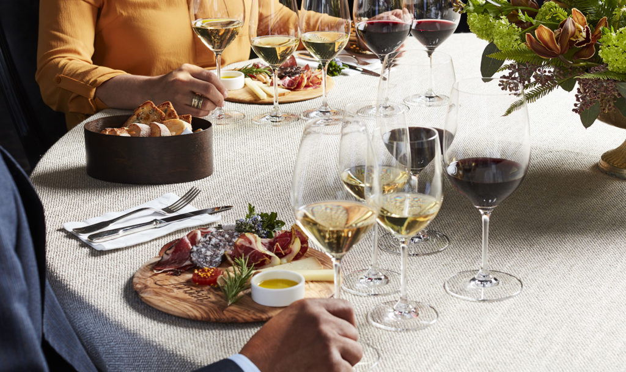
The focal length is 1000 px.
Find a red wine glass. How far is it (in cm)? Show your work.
Location: (486, 167)
Endpoints: (483, 301), (490, 78)
Size in the image = sqrt((490 - 483)^2 + (301 - 78)^2) = 223 px
True size: about 23.6 cm
Distance from the camera = focal length * true size / size in the image = 1000 * 23.6 / 223 = 105.8 cm
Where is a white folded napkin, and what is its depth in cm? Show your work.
Location: (142, 219)
Endpoints: (63, 228), (218, 214)
Size in the image = sqrt((218 - 63)^2 + (228 - 214)^2) = 156 px
True size: about 19.0 cm
Distance from the camera = focal length * true size / size in the image = 1000 * 19.0 / 156 = 121.8 cm
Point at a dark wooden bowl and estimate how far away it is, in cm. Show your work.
Location: (148, 154)
Endpoints: (85, 152), (212, 156)
Size in the image = sqrt((212 - 85)^2 + (156 - 152)^2) = 127 px
True size: about 17.1 cm
Distance from the camera = focal length * true size / size in the image = 1000 * 17.1 / 127 = 134.6 cm
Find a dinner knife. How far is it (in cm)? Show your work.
Location: (152, 224)
Endpoints: (87, 239), (231, 205)
Size in the image = sqrt((231 - 87)^2 + (239 - 205)^2) = 148 px
True size: about 17.7 cm
Distance from the camera = focal length * true size / size in the image = 1000 * 17.7 / 148 = 119.6 cm
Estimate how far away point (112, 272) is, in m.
1.114
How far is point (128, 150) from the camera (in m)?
1.345
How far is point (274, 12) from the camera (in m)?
1.551
